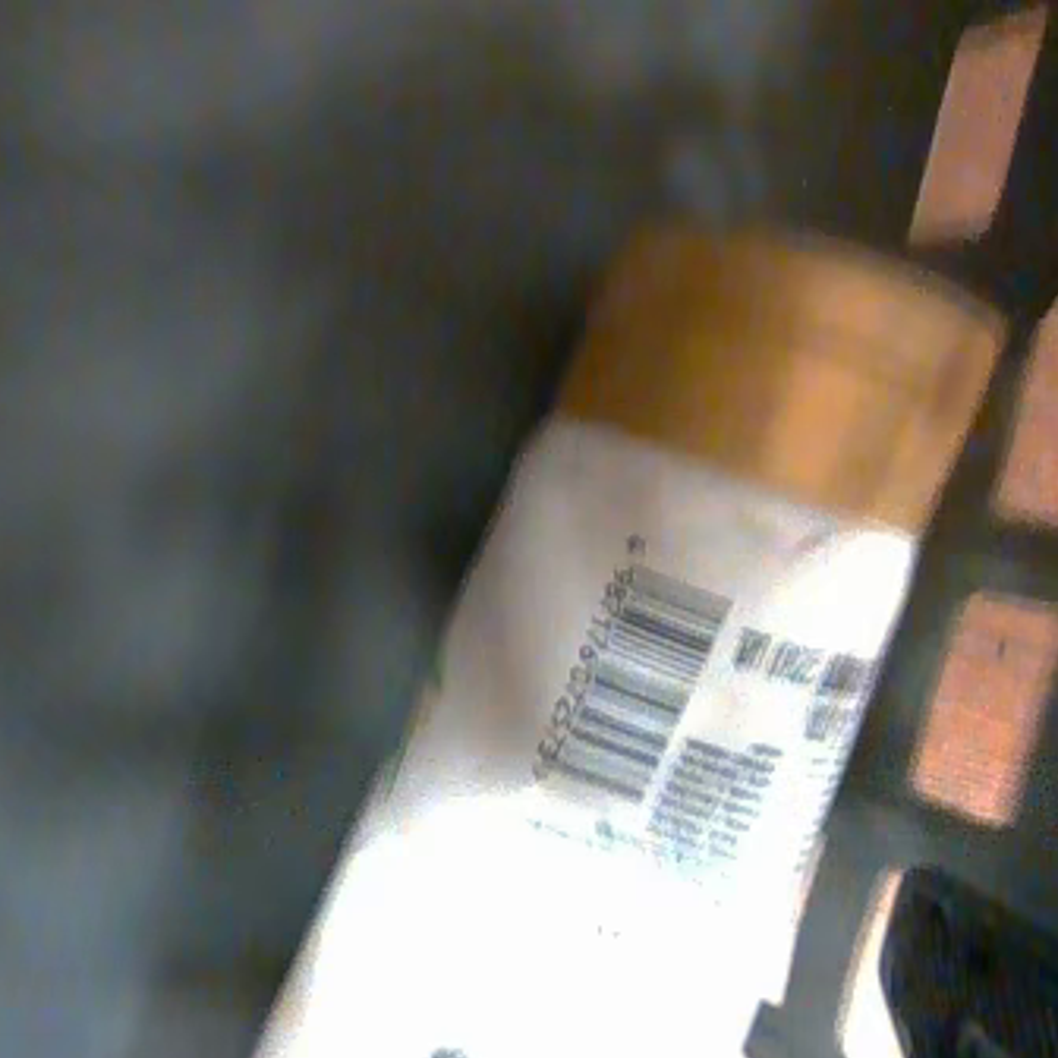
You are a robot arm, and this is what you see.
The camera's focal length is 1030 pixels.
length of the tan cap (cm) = 5
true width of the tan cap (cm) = 3
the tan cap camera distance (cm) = 12
